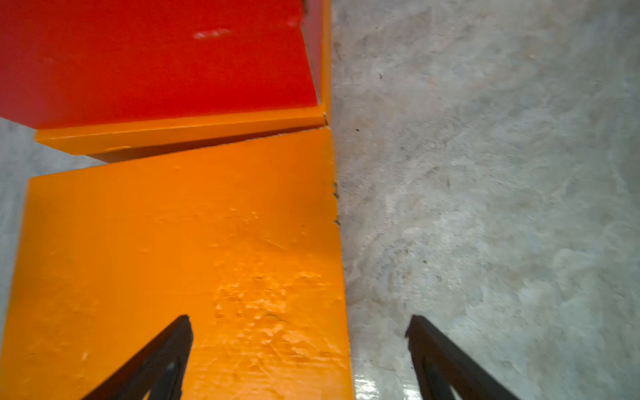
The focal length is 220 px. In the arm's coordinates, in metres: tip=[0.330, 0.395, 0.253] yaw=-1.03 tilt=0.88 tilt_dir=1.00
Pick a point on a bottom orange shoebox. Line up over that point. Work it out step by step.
Bottom orange shoebox: at (203, 234)
Spot straight below the gripper: (379, 297)
Offset right in the image ≈ -0.111 m
Offset up in the image ≈ 0.049 m
Image right, in the arm's axes = (cos(yaw), sin(yaw)) = (cos(-1.03), sin(-1.03)) = (0.515, -0.857)
Image up, in the arm's axes = (-sin(yaw), cos(yaw)) = (0.857, 0.515)
Move = offset right · image right + offset up · image up = -0.111 · (0.515, -0.857) + 0.049 · (0.857, 0.515) = (-0.015, 0.120) m
Target = tip + move = (0.330, 0.395) + (-0.015, 0.120) = (0.315, 0.515) m
Distance to move = √((-0.015)² + 0.120²) = 0.121 m
Lined up before moving (within 0.02 m)? 0.121 ≥ 0.02, so no
